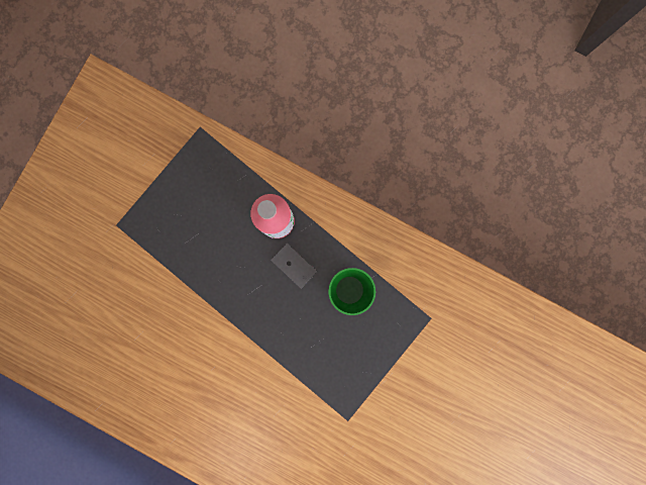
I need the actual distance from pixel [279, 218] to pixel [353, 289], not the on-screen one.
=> 24 cm
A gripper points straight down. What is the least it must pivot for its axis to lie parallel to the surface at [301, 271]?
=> 88 deg
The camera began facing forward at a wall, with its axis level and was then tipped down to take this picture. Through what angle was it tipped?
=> 87 deg
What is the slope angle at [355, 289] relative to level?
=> 1 deg
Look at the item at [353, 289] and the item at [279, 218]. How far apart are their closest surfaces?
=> 12 cm
